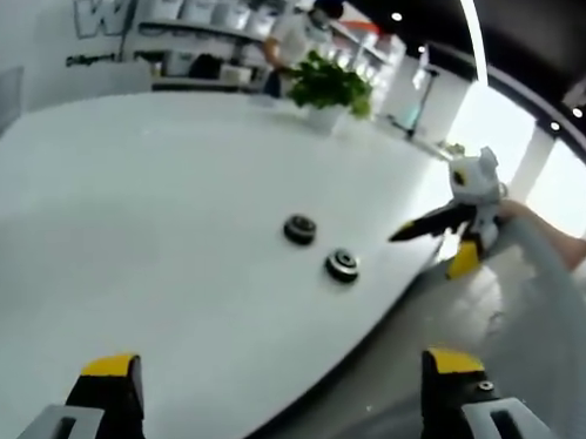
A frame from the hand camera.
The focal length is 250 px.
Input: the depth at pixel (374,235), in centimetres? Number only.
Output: 39.7
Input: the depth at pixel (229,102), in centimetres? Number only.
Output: 96.1
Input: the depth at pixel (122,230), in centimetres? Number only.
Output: 23.5
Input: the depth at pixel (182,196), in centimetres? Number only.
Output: 32.1
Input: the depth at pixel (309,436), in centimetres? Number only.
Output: 13.5
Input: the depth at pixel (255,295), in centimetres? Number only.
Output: 22.9
